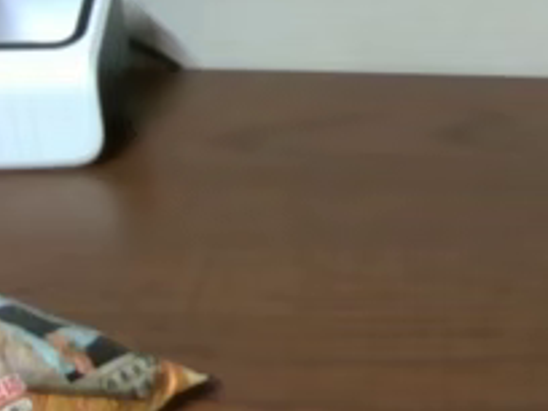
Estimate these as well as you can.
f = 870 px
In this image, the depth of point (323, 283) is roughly 404 mm.
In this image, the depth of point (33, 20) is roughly 528 mm.
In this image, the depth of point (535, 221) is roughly 425 mm.
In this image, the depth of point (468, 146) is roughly 499 mm.
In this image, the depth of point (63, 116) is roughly 500 mm.
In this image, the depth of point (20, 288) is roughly 427 mm.
